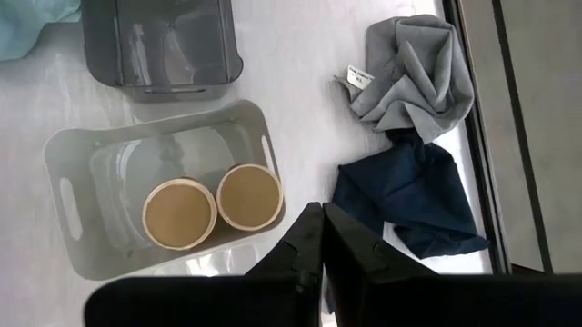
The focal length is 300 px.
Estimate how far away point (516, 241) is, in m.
1.593
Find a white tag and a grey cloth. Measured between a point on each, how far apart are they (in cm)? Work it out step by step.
White tag: pixel (360, 78), depth ≈ 41.4 cm
Grey cloth: pixel (416, 95), depth ≈ 39.5 cm
Offset in the image plane ≈ 7.7 cm
Depth offset = 41.4 − 39.5 = 1.9 cm
Distance = √(offset in the image plane² + depth offset²) = √(7.7² + 1.9²) = 7.9 cm
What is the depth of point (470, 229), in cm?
37.7
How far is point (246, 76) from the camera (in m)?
0.383
